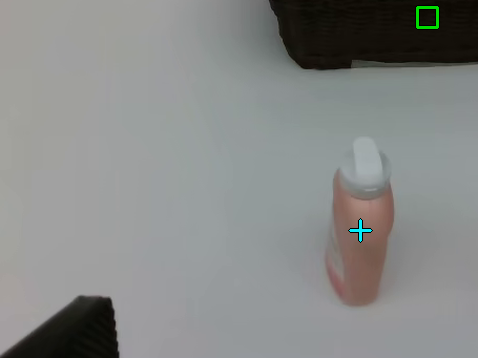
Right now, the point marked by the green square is 397 mm from the gripper tips.
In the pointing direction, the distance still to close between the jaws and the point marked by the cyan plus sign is 198 mm.
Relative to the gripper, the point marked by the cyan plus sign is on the right.
